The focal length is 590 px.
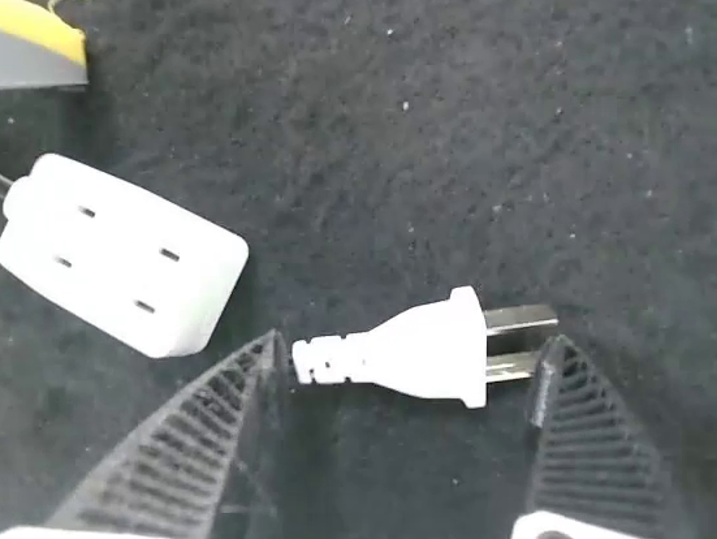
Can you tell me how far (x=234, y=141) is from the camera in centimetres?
13.9

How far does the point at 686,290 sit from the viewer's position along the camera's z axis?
12.2 centimetres

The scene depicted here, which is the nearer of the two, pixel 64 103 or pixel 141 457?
pixel 141 457

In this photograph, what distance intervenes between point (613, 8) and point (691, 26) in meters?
0.016

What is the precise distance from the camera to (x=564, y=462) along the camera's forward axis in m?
0.090

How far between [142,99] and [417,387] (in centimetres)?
9.4

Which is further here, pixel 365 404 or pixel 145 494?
pixel 365 404

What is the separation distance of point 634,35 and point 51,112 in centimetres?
13.6

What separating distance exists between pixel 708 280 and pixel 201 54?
0.122 m

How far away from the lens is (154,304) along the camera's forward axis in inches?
4.70

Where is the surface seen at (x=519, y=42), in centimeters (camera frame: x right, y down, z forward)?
(3.5, -4.9, 13.0)

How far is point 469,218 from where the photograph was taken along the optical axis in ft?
0.426

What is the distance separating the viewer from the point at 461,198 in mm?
130

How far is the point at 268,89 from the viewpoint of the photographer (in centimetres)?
13.8

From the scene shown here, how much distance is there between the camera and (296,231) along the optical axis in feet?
0.446

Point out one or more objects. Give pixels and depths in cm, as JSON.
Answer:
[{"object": "outlet socket", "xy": [125, 270], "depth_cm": 12.0}, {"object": "loose two-prong plug", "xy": [444, 345], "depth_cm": 11.8}]

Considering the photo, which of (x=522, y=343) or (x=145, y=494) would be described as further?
(x=522, y=343)

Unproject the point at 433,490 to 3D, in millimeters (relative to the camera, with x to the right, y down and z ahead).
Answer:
(16, 48, 128)
